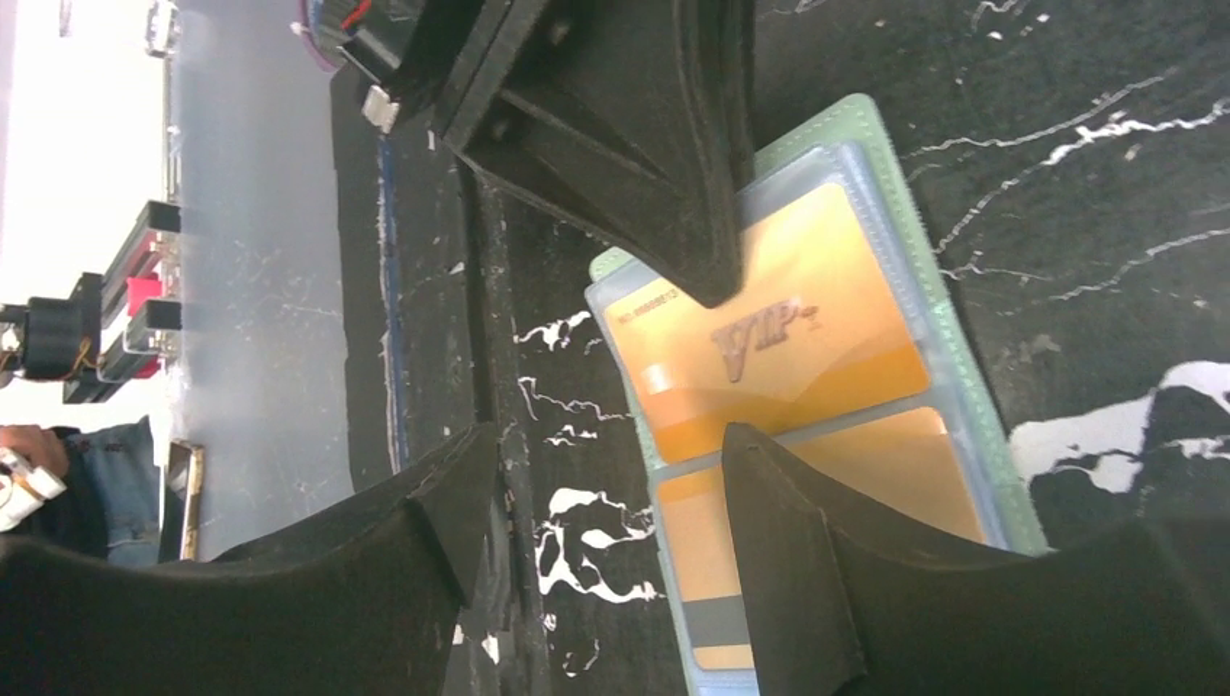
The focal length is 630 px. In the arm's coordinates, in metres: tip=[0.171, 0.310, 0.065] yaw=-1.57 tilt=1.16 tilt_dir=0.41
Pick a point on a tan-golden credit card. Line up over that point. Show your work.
Tan-golden credit card: at (797, 355)
Spot straight below the gripper: (710, 434)
Offset right in the picture ≈ 0.029 m
Offset up in the picture ≈ 0.020 m
Picture right, in the arm's axes = (cos(yaw), sin(yaw)) = (cos(-1.57), sin(-1.57)) = (0.001, -1.000)
Picture up, in the arm's axes = (-sin(yaw), cos(yaw)) = (1.000, 0.001)
Move = offset right * picture right + offset up * picture up = 0.029 * (0.001, -1.000) + 0.020 * (1.000, 0.001) = (0.020, -0.029) m
Target = tip + move = (0.171, 0.310) + (0.020, -0.029) = (0.191, 0.281) m
Distance to move = sqrt(0.020^2 + (-0.029)^2) = 0.035 m
Already lined up (within 0.02 m)? 0.035 >= 0.02, so no
